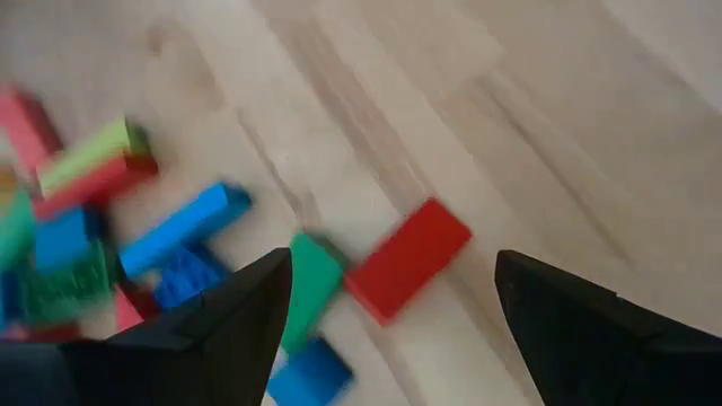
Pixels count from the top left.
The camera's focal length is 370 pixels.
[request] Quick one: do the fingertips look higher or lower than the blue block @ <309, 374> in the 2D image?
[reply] higher
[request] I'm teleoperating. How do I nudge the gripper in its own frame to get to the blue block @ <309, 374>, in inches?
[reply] 1.4 inches left / 3.0 inches down / 1.4 inches forward
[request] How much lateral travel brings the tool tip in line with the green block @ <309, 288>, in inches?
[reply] 1.4 inches left
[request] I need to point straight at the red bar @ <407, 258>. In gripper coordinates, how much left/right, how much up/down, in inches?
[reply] 0.4 inches right / 1.0 inches down
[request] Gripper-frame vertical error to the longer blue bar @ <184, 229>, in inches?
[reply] 0.9 inches down
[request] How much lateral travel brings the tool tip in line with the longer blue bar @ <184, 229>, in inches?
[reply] 4.2 inches left
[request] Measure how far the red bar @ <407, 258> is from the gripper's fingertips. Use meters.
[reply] roughly 0.061 meters
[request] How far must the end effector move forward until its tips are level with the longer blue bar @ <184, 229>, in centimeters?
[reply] roughly 8.1 centimeters
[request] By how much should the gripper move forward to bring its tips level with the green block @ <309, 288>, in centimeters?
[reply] roughly 5.6 centimeters
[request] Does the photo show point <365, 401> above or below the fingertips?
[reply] below
